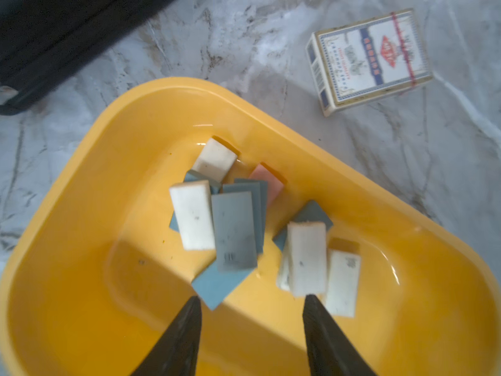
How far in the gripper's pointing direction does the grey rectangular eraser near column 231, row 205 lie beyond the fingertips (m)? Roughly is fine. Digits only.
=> 0.05
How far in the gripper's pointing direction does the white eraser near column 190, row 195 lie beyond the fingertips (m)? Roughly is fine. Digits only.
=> 0.05
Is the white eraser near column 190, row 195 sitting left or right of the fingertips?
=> left
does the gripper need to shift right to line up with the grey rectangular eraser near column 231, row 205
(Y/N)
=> N
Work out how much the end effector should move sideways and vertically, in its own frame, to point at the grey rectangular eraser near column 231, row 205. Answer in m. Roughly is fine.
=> left by 0.01, up by 0.02
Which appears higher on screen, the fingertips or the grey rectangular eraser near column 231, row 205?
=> the grey rectangular eraser near column 231, row 205
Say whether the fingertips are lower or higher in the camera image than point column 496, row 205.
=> lower
